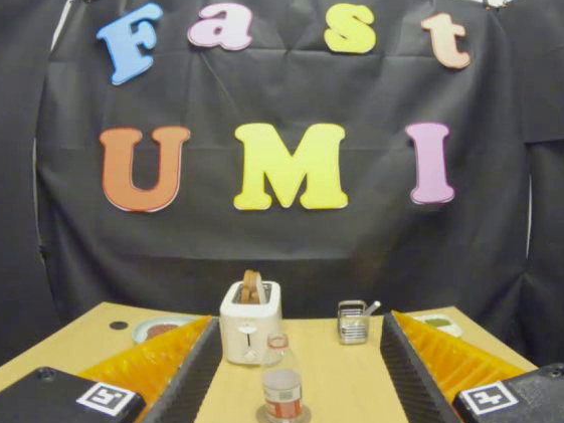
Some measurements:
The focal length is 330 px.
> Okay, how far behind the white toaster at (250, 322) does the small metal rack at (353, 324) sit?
12.4 cm
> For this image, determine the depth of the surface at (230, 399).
51.6 cm
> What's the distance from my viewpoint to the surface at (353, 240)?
100.5 cm
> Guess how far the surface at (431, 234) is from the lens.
101.1 cm
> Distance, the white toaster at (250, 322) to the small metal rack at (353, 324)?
27.5 cm
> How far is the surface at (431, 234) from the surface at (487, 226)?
23.0 cm
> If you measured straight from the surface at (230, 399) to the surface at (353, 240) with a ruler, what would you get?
65.7 cm
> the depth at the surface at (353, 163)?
101.0 cm
